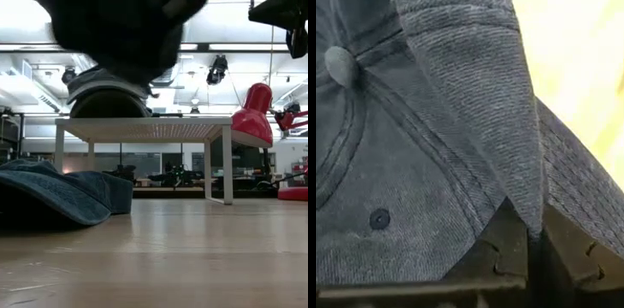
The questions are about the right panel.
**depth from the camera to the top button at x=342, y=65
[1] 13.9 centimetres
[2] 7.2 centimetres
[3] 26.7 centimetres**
1

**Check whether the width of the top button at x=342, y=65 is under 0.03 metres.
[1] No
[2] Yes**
2

